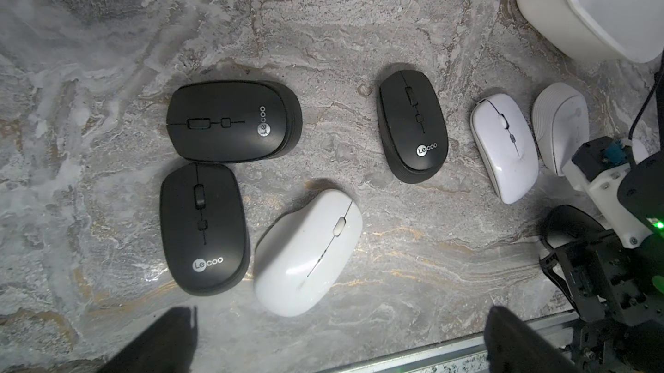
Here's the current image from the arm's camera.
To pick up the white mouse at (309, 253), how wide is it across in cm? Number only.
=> 6.8
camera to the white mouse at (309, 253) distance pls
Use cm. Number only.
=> 24.8
